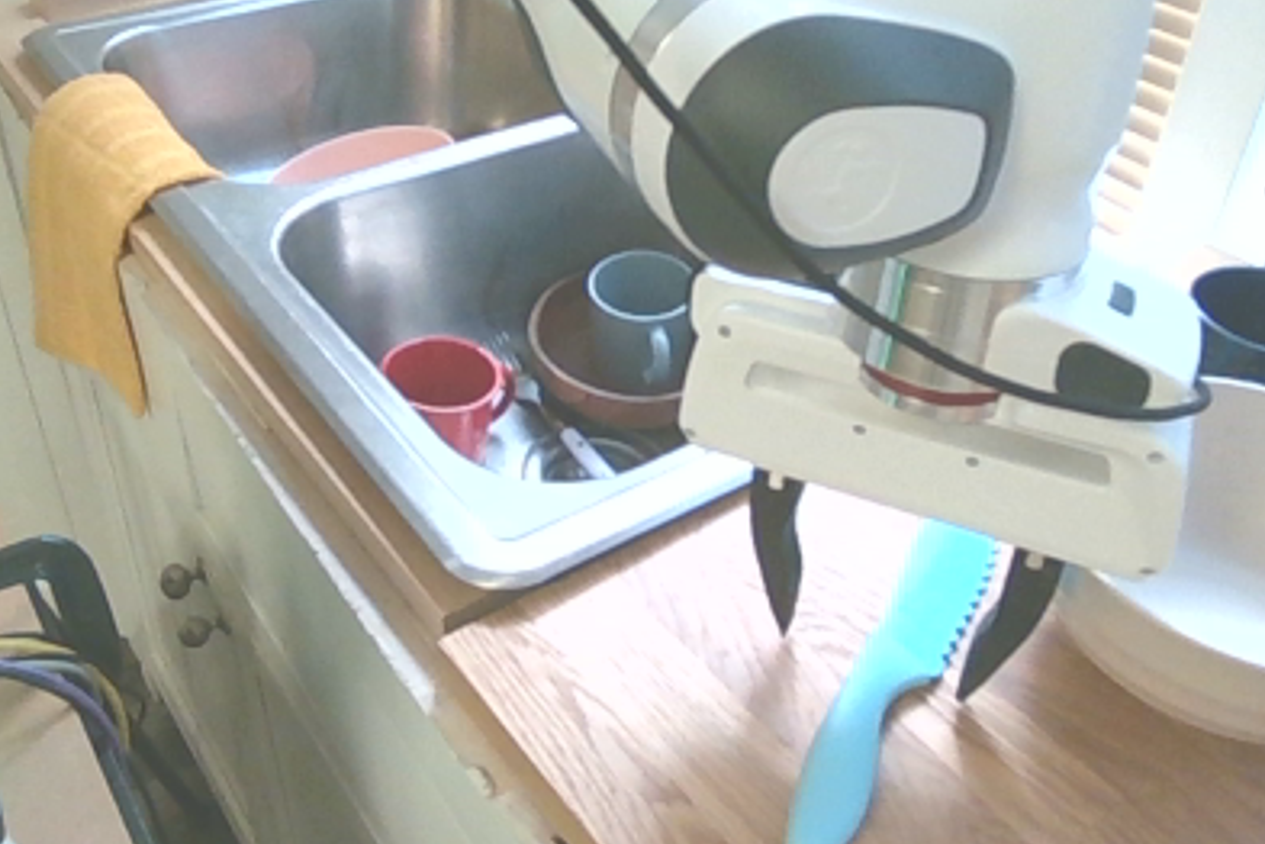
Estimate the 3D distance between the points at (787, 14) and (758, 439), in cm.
21.8
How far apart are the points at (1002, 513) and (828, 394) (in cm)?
8.0
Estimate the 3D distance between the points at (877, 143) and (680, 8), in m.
0.073
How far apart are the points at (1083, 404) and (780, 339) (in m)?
0.115
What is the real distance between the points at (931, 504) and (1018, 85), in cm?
18.5
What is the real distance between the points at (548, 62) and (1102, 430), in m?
0.238
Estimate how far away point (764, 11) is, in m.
0.368
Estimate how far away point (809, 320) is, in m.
0.500
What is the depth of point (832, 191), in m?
0.376
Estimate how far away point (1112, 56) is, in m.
0.393
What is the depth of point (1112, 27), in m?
0.388
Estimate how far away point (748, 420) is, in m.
0.534
